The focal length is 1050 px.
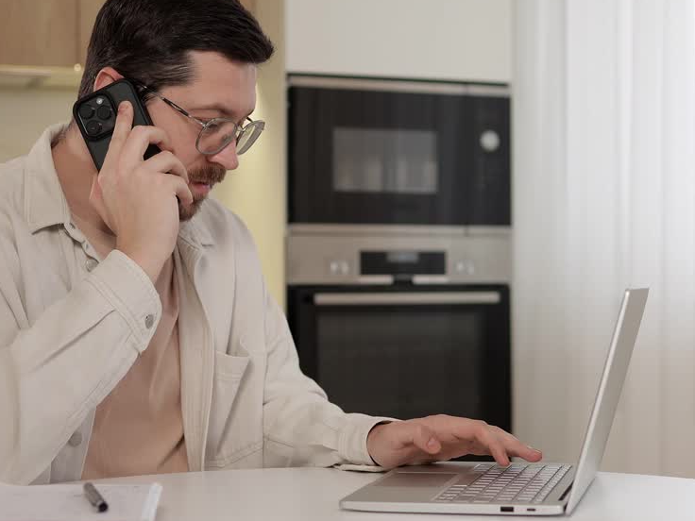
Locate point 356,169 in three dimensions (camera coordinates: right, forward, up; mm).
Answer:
(26, 2993, 260)

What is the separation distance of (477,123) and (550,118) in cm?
22

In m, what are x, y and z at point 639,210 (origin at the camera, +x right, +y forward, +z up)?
(0.72, 2.60, 0.12)

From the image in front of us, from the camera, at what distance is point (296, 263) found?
292 centimetres

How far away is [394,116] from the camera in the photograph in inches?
119

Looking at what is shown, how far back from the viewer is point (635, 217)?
2.61 meters

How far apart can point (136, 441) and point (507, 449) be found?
524mm

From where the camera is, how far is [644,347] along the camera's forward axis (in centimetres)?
254

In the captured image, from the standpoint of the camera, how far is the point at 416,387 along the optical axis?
9.97 ft

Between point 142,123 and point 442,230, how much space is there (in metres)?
1.78

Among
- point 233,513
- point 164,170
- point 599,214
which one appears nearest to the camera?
point 233,513

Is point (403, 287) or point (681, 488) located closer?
point (681, 488)

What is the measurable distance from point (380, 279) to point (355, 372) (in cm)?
27

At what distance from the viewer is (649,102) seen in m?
2.57

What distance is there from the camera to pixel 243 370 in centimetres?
151

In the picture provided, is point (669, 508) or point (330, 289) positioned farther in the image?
point (330, 289)

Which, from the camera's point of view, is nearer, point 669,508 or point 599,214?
point 669,508

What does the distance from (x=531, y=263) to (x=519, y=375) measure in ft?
1.11

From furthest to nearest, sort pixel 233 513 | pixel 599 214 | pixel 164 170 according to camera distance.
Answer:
pixel 599 214, pixel 164 170, pixel 233 513

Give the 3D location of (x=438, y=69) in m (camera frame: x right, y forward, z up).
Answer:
(0.27, 3.06, 0.56)

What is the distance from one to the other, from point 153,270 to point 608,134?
6.07 ft

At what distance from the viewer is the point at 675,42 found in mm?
2469

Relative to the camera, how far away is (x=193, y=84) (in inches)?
56.6
